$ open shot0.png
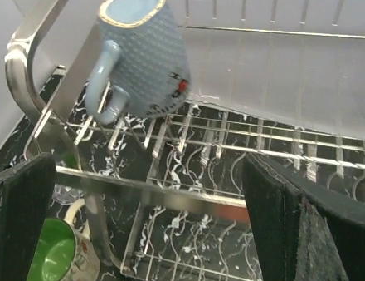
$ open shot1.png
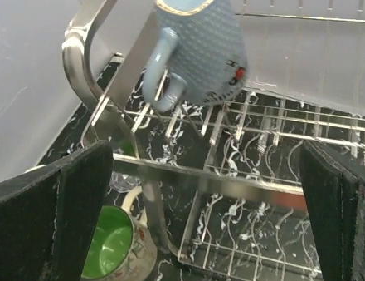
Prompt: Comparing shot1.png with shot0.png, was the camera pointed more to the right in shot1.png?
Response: no

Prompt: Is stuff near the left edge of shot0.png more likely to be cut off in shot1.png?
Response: no

